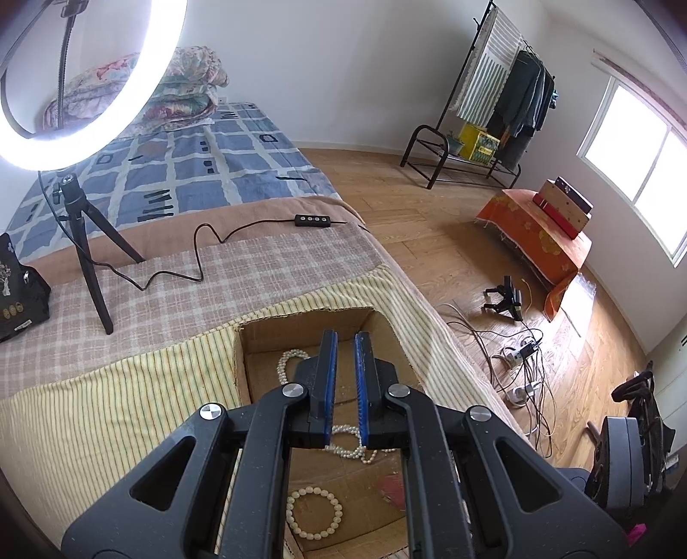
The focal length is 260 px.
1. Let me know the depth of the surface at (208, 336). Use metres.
0.286 metres
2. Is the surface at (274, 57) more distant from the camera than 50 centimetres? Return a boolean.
true
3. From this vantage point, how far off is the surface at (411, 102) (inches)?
65.5 inches
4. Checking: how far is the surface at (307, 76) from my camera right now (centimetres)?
122.8 centimetres
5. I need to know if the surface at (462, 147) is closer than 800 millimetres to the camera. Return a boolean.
false
